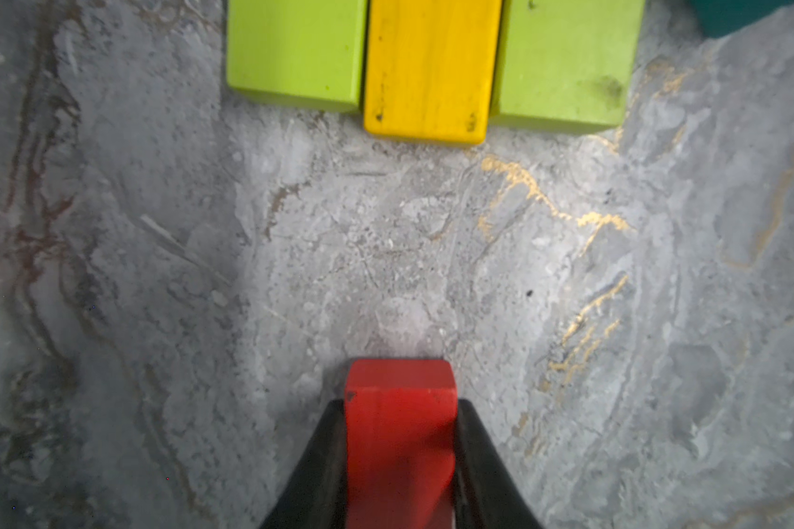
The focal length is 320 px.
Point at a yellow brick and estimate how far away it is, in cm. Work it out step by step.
Position in the image: (433, 13)
Edges: (367, 49), (494, 59)
Span in the image = sqrt((494 - 367)^2 + (59 - 49)^2) = 127 px
Physical span ≈ 2.9 cm
Distance = focal length * physical span / span in the image = 320 * 2.9 / 127 = 7.3 cm
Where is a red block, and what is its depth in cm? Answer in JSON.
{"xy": [399, 394], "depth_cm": 8.1}
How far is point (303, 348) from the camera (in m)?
0.096
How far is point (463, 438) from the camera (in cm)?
7.8
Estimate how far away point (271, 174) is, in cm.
8.8
